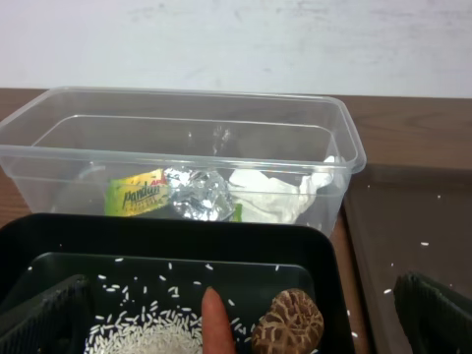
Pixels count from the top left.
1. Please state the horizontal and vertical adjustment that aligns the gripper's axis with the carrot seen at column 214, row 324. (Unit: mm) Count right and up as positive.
-21, -115
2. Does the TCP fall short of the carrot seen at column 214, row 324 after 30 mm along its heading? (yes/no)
yes
